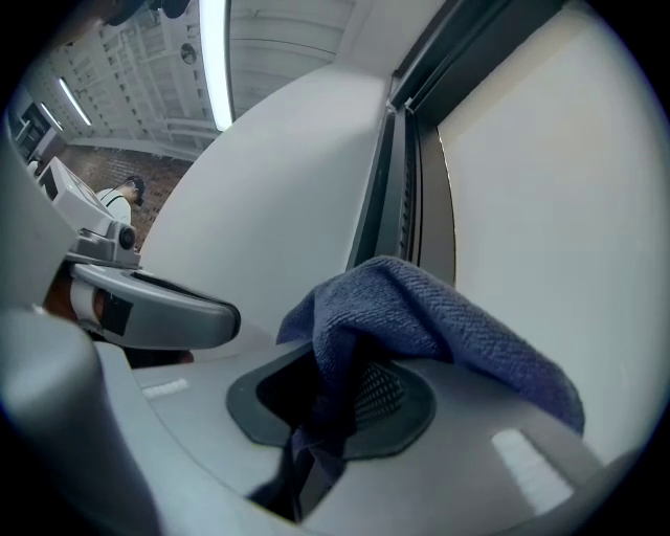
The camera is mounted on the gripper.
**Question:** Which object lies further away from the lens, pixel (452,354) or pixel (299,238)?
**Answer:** Pixel (299,238).

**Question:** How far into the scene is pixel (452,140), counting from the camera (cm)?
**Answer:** 17.4 centimetres.

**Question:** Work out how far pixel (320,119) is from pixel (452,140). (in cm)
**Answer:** 25.5 centimetres.

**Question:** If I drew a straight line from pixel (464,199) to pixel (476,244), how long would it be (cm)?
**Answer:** 6.3 centimetres.

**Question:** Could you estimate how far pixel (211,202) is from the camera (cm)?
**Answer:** 17.2 centimetres.

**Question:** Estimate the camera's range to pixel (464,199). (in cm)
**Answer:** 14.4 centimetres.

